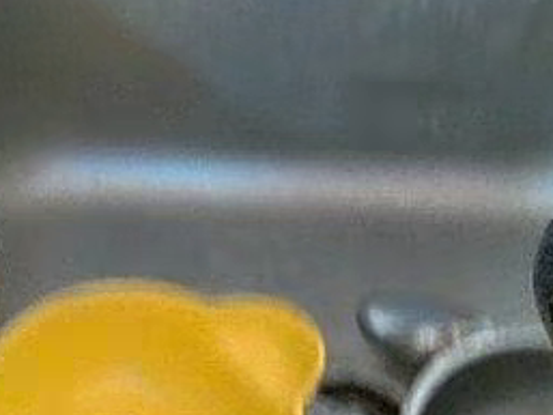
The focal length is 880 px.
Prompt: Point (171, 302) vs point (285, 278): is the first one nearer the camera?
Response: Yes.

Prompt: Point (216, 188) vs point (422, 390): is the first one nearer the camera?
Response: No.

Prompt: Point (375, 282) vs point (149, 379): is the first one nearer the camera?
Response: No.

Prompt: So how far is point (216, 188) from point (422, 390) (m)? Just the number.
Response: 0.164

Prompt: Give me the range from the camera to point (164, 3). Report lengths in m. Just the number.
Response: 0.386

